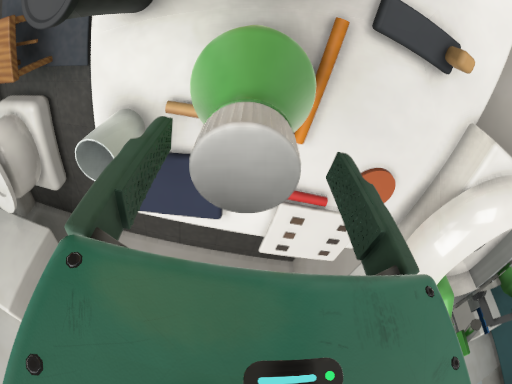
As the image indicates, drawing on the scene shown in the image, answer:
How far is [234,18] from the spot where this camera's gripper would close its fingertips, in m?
0.168

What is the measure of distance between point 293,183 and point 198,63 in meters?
0.088

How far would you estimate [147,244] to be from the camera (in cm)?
178.2

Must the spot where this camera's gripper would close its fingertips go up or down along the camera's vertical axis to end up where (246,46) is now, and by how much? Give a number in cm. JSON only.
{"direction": "up", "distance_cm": 4.0}

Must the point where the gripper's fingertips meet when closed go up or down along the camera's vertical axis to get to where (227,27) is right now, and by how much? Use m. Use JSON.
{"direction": "up", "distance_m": 0.149}

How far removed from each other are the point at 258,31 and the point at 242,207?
9.0cm

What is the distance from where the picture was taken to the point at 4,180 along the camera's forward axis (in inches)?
29.94

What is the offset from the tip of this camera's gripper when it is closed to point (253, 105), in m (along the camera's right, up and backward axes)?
(0.000, -0.002, 0.080)

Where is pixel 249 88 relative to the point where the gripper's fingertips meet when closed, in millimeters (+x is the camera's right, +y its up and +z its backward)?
(-2, 12, 62)

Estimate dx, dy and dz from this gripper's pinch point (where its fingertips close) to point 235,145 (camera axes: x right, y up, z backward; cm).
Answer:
(-0.5, -1.5, 8.5)

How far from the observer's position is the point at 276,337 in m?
0.038

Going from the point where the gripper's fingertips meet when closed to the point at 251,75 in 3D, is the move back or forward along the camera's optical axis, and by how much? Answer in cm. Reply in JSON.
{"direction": "back", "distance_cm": 5.9}

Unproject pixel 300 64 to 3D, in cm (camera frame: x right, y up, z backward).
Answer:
(2.2, 6.3, -10.3)

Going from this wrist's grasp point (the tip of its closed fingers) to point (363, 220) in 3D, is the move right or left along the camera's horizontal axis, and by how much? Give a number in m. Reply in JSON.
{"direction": "right", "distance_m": 0.053}

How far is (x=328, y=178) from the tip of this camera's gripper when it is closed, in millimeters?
54

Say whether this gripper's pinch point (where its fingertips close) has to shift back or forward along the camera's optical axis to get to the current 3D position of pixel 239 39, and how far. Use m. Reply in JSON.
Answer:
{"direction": "back", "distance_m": 0.047}

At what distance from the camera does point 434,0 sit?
155 mm

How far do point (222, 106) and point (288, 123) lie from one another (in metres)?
0.022

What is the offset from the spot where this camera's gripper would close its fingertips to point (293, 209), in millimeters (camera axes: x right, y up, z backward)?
(60, -55, -227)

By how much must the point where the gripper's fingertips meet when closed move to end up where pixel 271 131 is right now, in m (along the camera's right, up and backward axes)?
(0.004, -0.012, 0.088)
